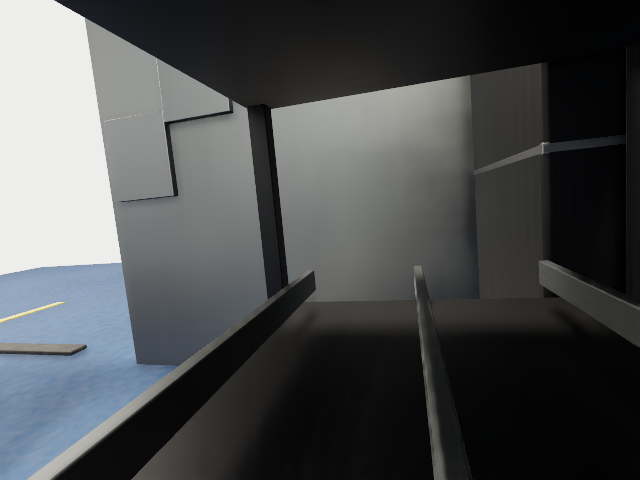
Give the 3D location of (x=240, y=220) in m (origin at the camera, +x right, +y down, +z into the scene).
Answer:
(-0.320, -0.078, 1.370)

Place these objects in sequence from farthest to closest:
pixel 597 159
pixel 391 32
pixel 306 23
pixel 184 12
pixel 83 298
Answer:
1. pixel 83 298
2. pixel 597 159
3. pixel 391 32
4. pixel 306 23
5. pixel 184 12

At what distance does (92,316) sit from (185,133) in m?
1.871

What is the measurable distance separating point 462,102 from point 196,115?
974 mm

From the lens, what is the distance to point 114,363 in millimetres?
1622

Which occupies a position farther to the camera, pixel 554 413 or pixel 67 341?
pixel 67 341

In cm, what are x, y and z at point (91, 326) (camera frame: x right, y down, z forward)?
(-151.2, 57.2, 225.3)

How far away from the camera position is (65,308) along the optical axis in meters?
2.827

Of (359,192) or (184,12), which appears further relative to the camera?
(359,192)

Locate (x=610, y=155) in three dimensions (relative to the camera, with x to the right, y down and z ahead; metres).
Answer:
(0.392, -0.114, 0.460)

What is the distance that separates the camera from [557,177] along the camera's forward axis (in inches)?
18.80

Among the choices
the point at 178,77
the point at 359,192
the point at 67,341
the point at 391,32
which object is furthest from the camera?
the point at 67,341

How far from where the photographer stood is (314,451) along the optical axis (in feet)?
0.736

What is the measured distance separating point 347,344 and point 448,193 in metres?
0.924

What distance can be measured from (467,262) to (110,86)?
62.88 inches

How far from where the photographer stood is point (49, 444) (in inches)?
41.52

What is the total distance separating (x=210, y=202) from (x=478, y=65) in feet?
3.790

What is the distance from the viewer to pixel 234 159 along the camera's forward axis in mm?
1344

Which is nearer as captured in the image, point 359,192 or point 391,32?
point 391,32

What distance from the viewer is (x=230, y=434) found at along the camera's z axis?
249 mm

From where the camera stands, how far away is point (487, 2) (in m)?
0.296

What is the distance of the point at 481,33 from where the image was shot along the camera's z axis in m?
0.354

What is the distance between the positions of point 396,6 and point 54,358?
2.202m
